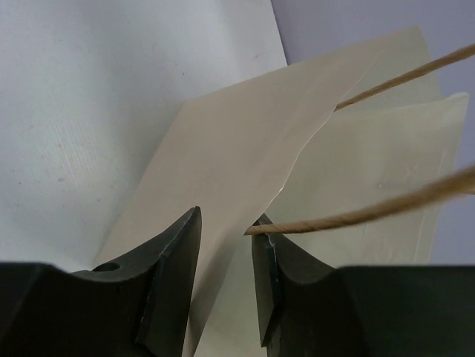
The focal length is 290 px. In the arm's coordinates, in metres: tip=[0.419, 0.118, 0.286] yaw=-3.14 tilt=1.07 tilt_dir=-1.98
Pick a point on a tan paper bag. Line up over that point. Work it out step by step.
Tan paper bag: pixel (223, 149)
Spot straight below the gripper: (108, 202)
Offset right in the image ≈ 0.057 m
Offset up in the image ≈ 0.051 m
Image right, in the arm's axes = (cos(yaw), sin(yaw)) = (cos(-3.14), sin(-3.14)) = (-1.000, -0.002)
Image up, in the arm's axes = (-sin(yaw), cos(yaw)) = (0.002, -1.000)
Move = offset right × image right + offset up × image up = 0.057 × (-1.000, -0.002) + 0.051 × (0.002, -1.000) = (-0.057, -0.051) m
Goal = tip + move = (0.419, 0.118) + (-0.057, -0.051) = (0.362, 0.067) m
Distance to move = √((-0.057)² + (-0.051)²) = 0.076 m
Already lined up (within 0.02 m)? 0.076 ≥ 0.02, so no
